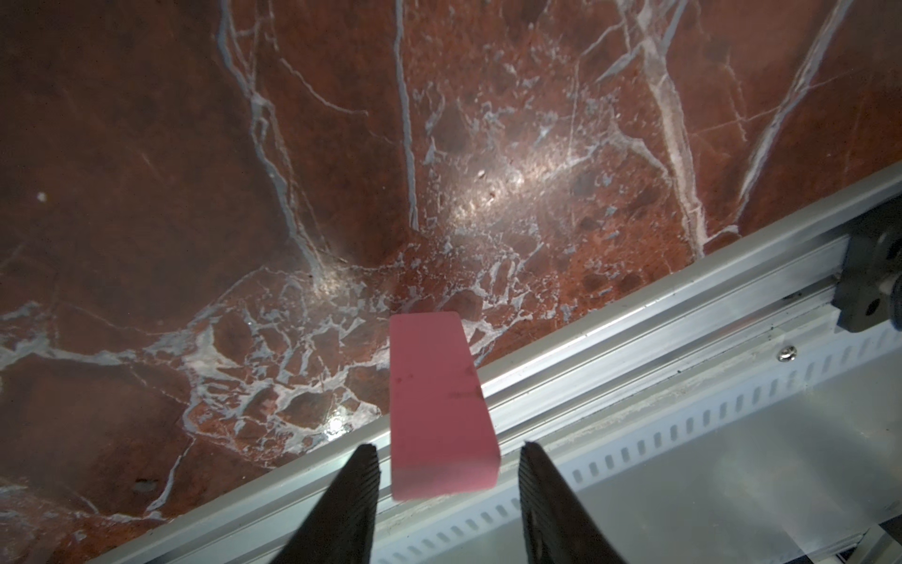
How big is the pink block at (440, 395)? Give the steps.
Real size ≈ 5.9 cm
Edges: (436, 313), (447, 494)
Size in pixels = sqrt((447 - 436)^2 + (494 - 313)^2) = 181 px
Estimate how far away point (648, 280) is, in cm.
14.2
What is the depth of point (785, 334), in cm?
17.3
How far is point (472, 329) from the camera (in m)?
0.14
